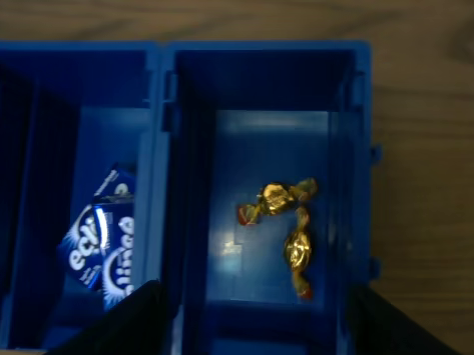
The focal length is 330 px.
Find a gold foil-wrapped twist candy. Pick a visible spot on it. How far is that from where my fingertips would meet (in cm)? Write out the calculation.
Where the fingertips would meet: pixel (261, 283), depth ≈ 9.9 cm
Gold foil-wrapped twist candy: pixel (279, 196), depth ≈ 21.6 cm
Forward = object depth - fingertip depth = 21.6 - 9.9 = 11.7 cm
Right of the fingertips ≈ 1.2 cm
Down from the fingertips ≈ -2.2 cm
Distance = √(forward² + right² + down²) = √(11.7² + 1.2² + (-2.2)²) = 12.0 cm
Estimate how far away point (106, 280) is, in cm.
18.5
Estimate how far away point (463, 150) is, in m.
0.225
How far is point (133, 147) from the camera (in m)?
0.235
